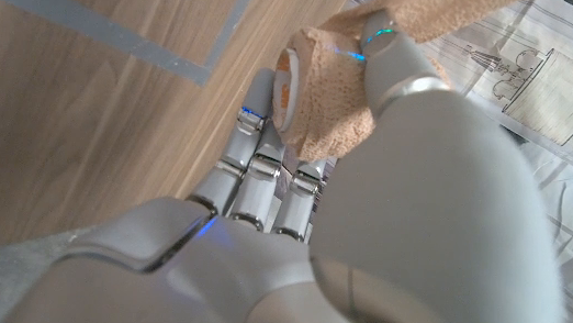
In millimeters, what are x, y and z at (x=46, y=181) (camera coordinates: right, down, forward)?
(-236, 19, 254)

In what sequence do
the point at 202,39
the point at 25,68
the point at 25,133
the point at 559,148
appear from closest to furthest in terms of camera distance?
the point at 25,68
the point at 25,133
the point at 202,39
the point at 559,148

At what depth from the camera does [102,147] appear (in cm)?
28.0

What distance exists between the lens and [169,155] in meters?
0.370

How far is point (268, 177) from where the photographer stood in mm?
123

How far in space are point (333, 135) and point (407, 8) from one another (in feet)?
0.199

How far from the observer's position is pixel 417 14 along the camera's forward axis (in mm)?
109

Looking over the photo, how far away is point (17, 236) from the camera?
0.861ft

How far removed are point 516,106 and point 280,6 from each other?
0.448 m

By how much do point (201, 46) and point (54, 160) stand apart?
0.603ft

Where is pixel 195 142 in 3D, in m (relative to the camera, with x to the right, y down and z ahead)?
(-0.144, -0.027, 0.403)

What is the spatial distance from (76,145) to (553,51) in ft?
2.292

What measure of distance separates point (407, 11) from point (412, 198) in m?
0.092

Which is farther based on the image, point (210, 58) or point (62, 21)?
point (210, 58)

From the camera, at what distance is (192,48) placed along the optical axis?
0.969 feet

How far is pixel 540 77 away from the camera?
1.337 feet

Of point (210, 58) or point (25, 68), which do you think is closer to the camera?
point (25, 68)

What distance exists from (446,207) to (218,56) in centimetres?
33.9

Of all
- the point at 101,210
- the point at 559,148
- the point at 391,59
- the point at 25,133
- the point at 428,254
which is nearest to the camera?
the point at 428,254

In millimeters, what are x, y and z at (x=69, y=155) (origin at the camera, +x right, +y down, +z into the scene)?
(-214, -5, 256)

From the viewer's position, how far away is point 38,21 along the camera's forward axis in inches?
7.30

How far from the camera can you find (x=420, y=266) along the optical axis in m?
0.043
